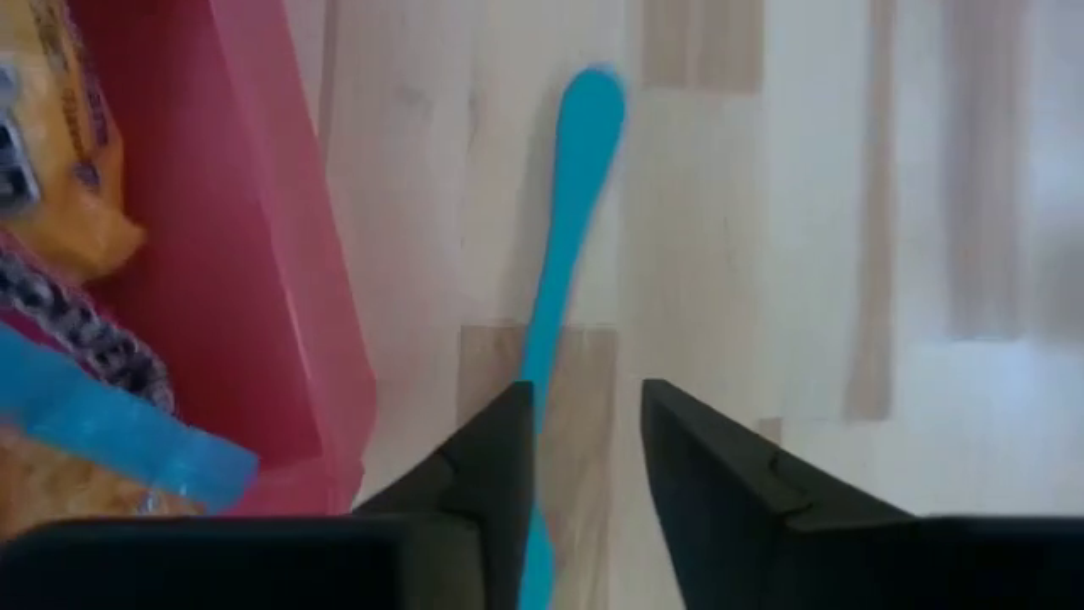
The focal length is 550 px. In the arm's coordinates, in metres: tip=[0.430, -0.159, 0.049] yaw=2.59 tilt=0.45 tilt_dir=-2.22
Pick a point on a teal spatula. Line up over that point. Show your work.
Teal spatula: pixel (559, 255)
Going straight down, the gripper lands at: (571, 392)
Offset right in the image ≈ -0.004 m
Offset up in the image ≈ 0.041 m
Image right, in the arm's axes = (cos(yaw), sin(yaw)) = (cos(2.59), sin(2.59)) = (-0.852, 0.524)
Image up, in the arm's axes = (-sin(yaw), cos(yaw)) = (-0.524, -0.852)
Move = offset right * image right + offset up * image up = -0.004 * (-0.852, 0.524) + 0.041 * (-0.524, -0.852) = (-0.018, -0.037) m
Goal = tip + move = (0.430, -0.159) + (-0.018, -0.037) = (0.412, -0.196) m
Length of the move = sqrt((-0.018)^2 + (-0.037)^2) = 0.041 m
Lined up already (within 0.02 m)? 0.041 >= 0.02, so no
